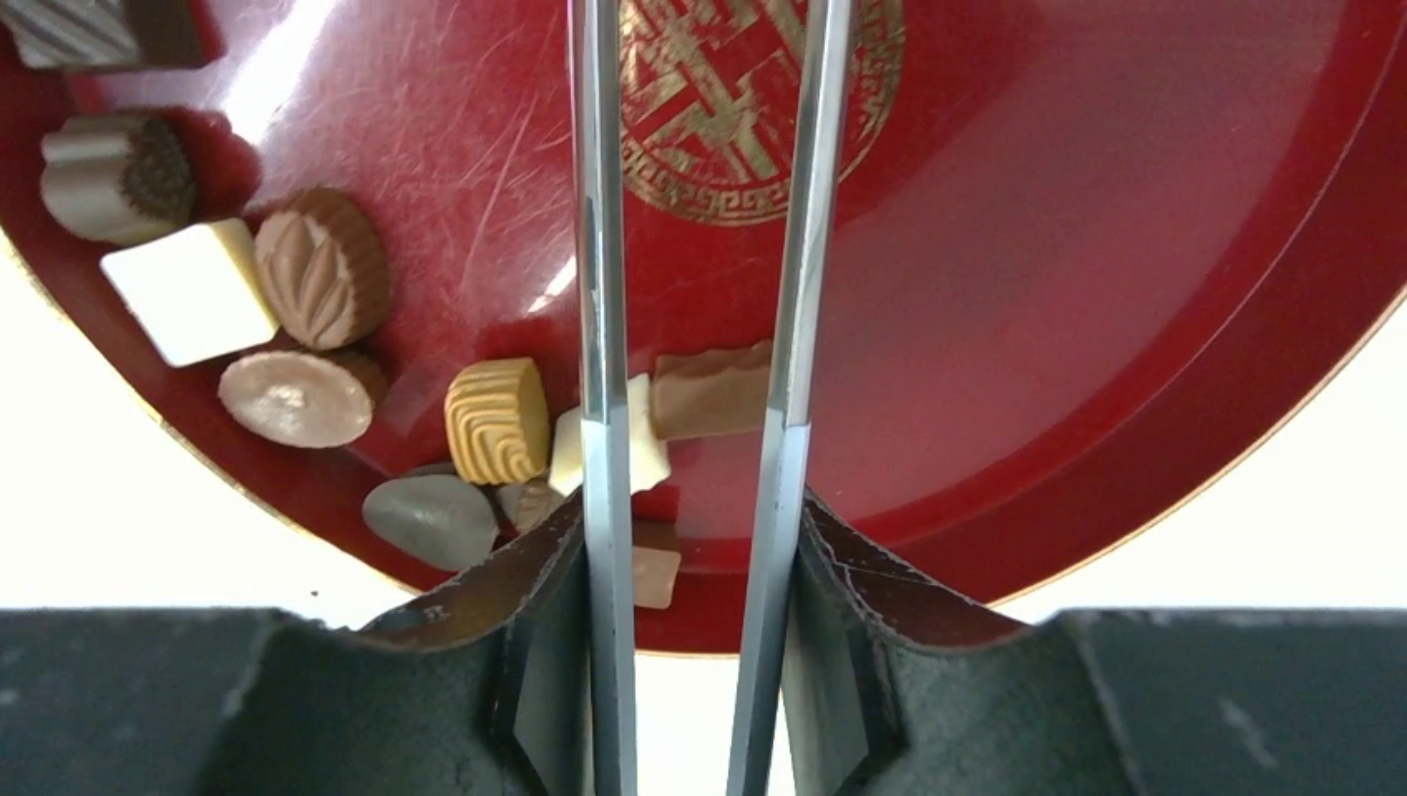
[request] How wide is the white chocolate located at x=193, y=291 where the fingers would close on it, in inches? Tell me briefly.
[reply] Probably around 1.2 inches.
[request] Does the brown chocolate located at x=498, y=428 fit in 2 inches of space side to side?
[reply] yes
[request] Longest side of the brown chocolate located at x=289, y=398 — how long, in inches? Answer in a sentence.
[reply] It's 1.5 inches long.
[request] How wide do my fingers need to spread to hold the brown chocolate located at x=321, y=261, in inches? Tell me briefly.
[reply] Around 1.1 inches, I'd say.
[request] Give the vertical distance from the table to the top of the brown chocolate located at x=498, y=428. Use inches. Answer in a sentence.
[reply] Its top is 1.2 inches up.
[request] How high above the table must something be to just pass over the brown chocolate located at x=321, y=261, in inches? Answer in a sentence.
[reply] It reaches 0.8 inches.
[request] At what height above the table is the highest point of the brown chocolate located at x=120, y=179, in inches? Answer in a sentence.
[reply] Its top is 1.1 inches up.
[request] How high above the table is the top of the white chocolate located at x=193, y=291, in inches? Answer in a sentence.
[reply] Its top is 0.9 inches up.
